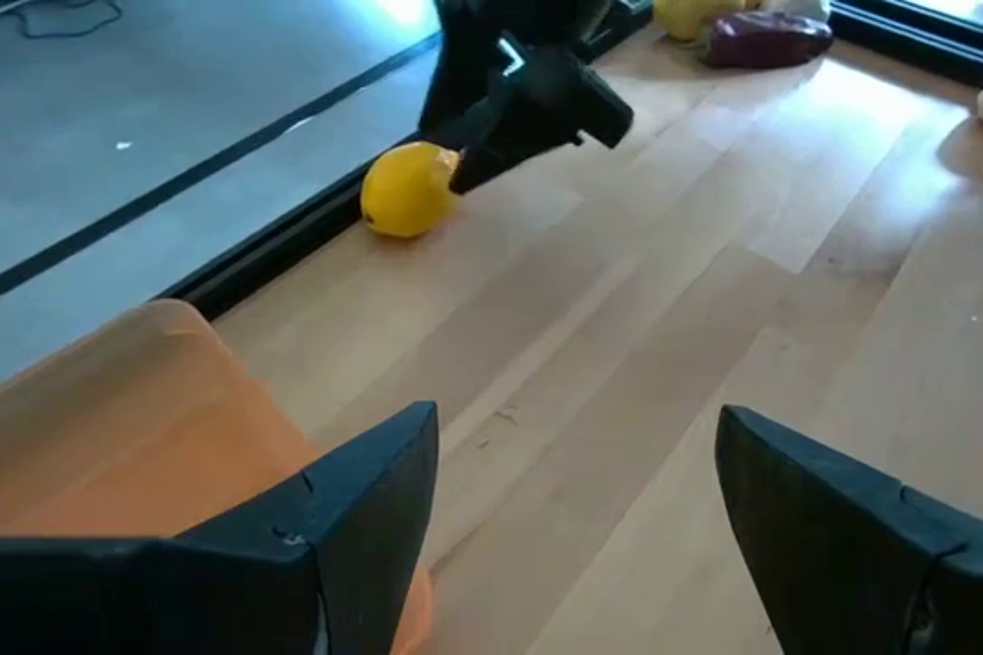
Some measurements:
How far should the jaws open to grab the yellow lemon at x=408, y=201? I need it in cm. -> 5.2 cm
